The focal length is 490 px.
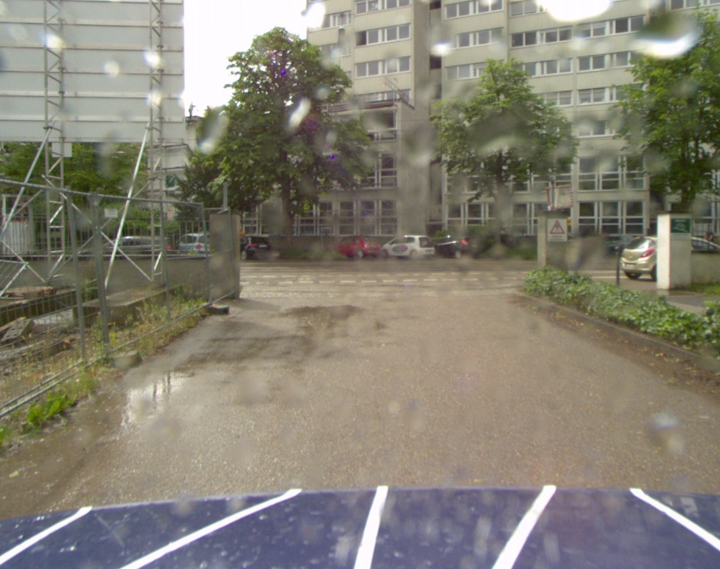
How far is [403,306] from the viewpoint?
1055cm

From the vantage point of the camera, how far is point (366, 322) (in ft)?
29.3

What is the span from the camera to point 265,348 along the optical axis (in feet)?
23.5

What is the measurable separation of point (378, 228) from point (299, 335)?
31.6 m

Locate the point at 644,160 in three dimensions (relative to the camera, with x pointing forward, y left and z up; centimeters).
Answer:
(3480, -2102, 907)

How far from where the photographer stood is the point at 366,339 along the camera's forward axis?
7624mm

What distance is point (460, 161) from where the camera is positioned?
34444 millimetres

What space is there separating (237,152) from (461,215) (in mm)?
22293

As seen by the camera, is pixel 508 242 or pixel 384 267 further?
pixel 508 242

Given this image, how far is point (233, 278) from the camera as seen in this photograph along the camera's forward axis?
10.9 meters

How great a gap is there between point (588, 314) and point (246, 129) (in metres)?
24.7

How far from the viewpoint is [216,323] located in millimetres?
8991

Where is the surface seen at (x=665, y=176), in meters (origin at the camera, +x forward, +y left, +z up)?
(33.39, -21.64, 7.58)

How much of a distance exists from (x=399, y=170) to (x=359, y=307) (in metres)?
28.7

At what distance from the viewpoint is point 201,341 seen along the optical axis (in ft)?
25.7

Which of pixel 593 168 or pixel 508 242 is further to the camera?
pixel 593 168

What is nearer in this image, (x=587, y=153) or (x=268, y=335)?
(x=268, y=335)

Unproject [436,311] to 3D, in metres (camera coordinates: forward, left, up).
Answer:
(9.85, -1.56, -0.53)

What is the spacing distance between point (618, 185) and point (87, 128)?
131ft

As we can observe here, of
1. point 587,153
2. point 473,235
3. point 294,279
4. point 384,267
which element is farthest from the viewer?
point 587,153

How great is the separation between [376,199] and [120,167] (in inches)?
700

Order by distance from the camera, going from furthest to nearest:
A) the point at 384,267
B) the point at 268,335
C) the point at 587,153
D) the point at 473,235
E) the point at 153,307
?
1. the point at 587,153
2. the point at 473,235
3. the point at 384,267
4. the point at 153,307
5. the point at 268,335

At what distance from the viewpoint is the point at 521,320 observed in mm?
8588
